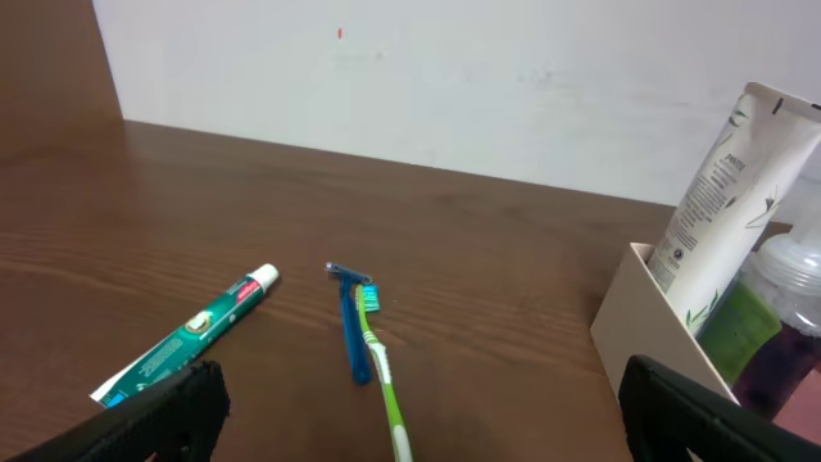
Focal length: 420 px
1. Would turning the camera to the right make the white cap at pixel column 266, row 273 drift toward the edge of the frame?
yes
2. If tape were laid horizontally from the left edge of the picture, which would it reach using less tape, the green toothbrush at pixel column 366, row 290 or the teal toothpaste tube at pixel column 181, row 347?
the teal toothpaste tube
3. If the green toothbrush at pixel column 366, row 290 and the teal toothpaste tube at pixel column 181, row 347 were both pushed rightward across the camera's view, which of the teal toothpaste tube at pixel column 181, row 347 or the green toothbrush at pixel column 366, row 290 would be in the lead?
the green toothbrush
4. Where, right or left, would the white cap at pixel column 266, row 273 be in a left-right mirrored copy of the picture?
right
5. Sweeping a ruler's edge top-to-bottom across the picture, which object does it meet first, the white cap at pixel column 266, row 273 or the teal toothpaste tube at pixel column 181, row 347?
the white cap
